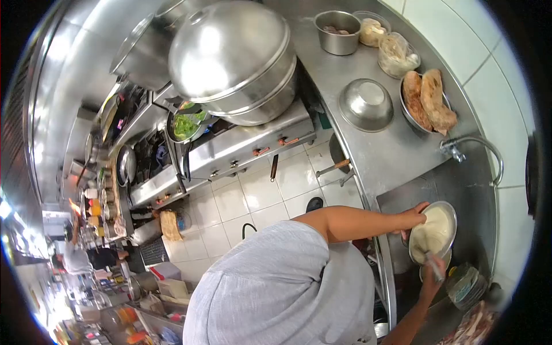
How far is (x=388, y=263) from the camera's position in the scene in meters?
0.37

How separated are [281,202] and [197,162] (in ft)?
2.56

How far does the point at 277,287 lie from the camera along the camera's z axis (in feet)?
0.44

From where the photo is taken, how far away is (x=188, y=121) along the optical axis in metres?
0.76

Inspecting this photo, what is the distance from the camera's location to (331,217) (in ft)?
1.03

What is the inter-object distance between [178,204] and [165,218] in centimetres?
23.1

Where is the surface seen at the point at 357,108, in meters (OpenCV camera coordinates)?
(0.224, -0.170, 0.391)

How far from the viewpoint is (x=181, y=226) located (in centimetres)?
159.9

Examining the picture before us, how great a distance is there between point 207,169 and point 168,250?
1.41m

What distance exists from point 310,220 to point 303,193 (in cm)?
103.9

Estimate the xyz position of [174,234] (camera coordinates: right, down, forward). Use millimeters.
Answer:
(-837, 525, 1320)

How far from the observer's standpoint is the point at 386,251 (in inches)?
14.85

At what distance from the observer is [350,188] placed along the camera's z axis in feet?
3.80

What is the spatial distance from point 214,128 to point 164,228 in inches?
48.80

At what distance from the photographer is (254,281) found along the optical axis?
13.0 centimetres

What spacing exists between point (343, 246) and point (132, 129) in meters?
1.28

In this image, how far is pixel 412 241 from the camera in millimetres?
333

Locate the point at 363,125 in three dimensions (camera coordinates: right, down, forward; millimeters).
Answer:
(248, -133, 414)
